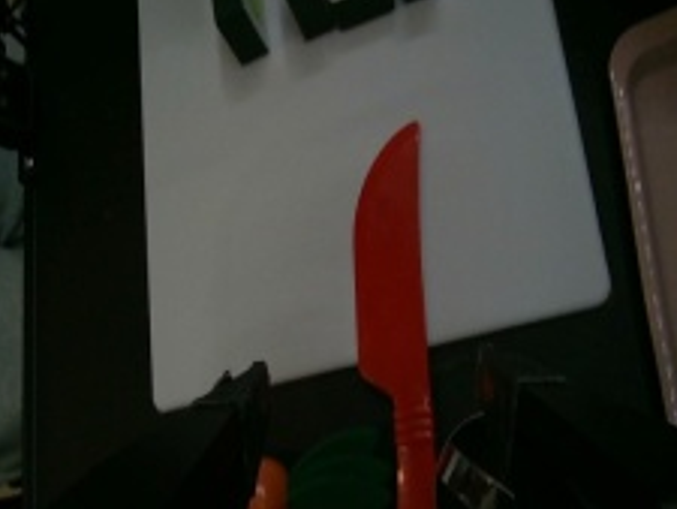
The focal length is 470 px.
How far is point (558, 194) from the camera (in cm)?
25.0
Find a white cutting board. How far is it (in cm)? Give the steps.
Location: (257, 173)
Edge pixels: (145, 173), (581, 156)
Size in pixels = √((581 − 145)² + (173 − 156)²) = 436 px
Physical size ≈ 27.2 cm
Distance = focal length × physical size ÷ size in pixels = 470 × 27.2 ÷ 436 = 29.3 cm
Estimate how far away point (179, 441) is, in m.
0.097
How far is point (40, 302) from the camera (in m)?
0.334
